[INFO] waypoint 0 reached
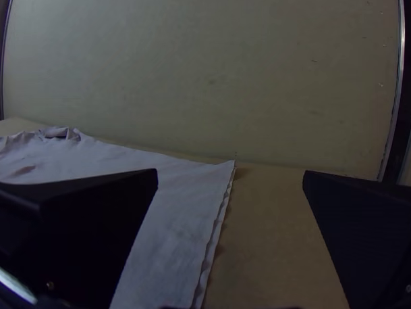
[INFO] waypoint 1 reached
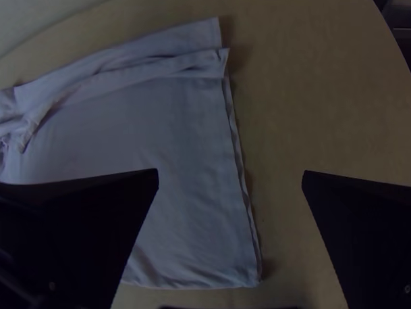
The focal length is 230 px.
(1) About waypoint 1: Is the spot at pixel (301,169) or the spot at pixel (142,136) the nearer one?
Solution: spot at pixel (301,169)
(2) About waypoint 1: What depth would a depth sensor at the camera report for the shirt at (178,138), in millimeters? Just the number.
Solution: 315
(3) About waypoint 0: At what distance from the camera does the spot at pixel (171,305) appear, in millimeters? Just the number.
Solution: 190
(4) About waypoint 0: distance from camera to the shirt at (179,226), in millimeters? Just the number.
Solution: 315
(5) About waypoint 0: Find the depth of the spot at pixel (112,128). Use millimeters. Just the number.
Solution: 644
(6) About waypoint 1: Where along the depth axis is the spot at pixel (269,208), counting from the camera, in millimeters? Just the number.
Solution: 277
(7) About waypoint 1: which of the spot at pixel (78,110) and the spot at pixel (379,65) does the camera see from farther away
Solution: spot at pixel (78,110)
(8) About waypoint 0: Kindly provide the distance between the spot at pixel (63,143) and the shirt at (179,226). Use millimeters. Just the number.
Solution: 426
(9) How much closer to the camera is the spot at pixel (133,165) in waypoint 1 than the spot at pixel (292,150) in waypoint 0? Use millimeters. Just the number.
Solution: 225
